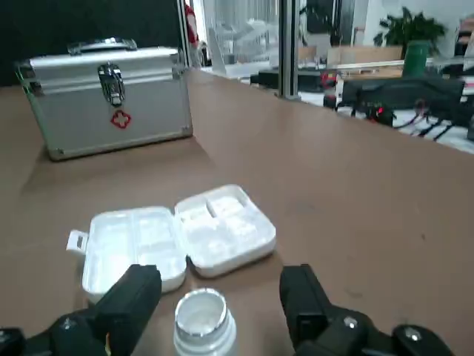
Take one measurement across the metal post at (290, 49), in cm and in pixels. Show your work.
True size ≈ 5.1 cm
Edge pixels: (278, 49), (298, 49)
Apparent size = 298 - 278 = 20 px
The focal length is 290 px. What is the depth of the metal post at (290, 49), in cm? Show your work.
Depth = focal length × true size / apparent size = 290 × 5.1 / 20 = 74.0 cm
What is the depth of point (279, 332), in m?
0.186
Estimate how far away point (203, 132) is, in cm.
58.3
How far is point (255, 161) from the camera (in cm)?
43.7
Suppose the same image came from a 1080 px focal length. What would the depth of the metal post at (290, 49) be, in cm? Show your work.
Depth = focal length × true size / apparent size = 1080 × 5.1 / 20 = 275.4 cm
